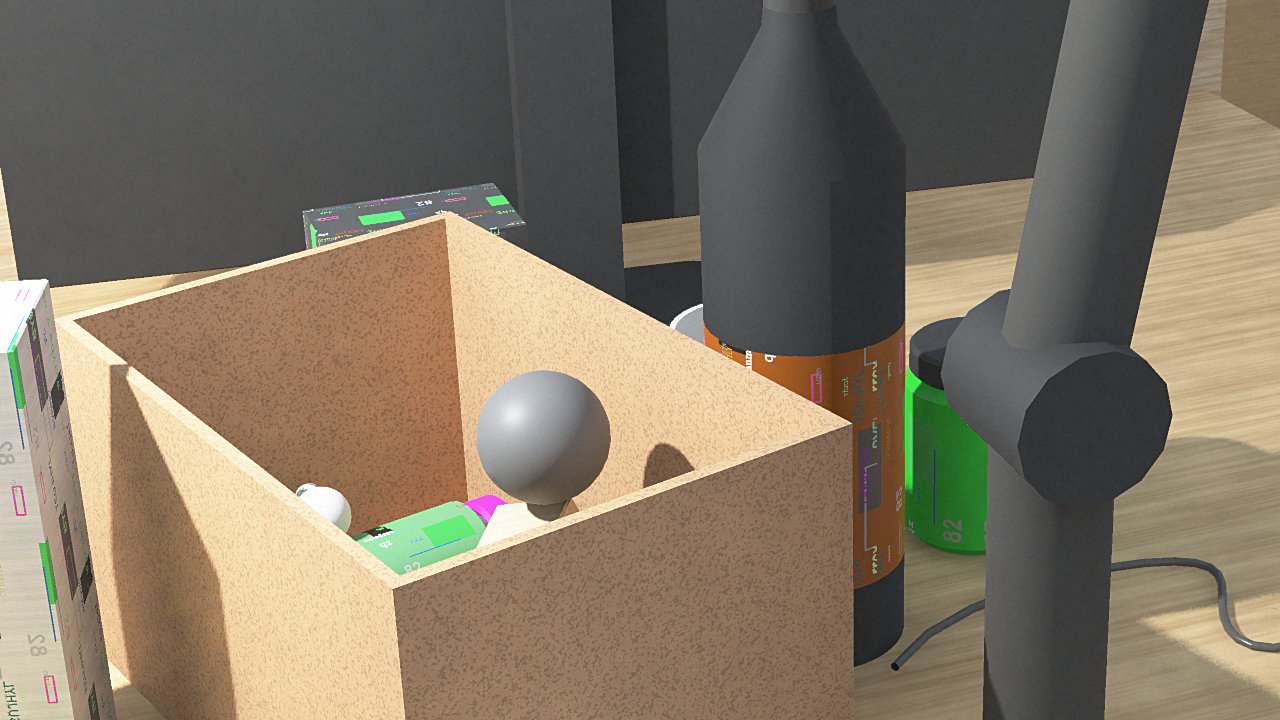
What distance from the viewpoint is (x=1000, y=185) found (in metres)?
1.616

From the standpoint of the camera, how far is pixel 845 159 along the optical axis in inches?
38.12

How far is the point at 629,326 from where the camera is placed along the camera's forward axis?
3.309 ft

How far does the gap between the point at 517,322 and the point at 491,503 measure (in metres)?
0.084

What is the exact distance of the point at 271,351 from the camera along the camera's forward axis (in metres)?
1.091

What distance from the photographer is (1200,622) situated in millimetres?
1086

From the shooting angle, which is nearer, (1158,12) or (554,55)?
(1158,12)

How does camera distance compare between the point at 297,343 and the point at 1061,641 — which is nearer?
the point at 1061,641

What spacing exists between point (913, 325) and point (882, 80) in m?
0.147

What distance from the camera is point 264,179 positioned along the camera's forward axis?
4.338ft

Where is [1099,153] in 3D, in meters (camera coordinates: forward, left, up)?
(0.807, -0.156, 0.070)

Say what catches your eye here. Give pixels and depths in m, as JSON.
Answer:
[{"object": "bottle", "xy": [817, 266], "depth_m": 0.980}, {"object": "ball", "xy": [543, 437], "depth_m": 0.952}]

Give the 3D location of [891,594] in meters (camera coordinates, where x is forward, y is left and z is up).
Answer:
(1.066, -0.113, -0.105)

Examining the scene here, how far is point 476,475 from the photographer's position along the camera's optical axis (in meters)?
1.169

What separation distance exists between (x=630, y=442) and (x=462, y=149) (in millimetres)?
354

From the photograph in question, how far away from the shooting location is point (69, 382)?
3.391ft

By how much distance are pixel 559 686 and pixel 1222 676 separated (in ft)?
1.116

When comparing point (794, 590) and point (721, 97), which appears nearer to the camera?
point (794, 590)
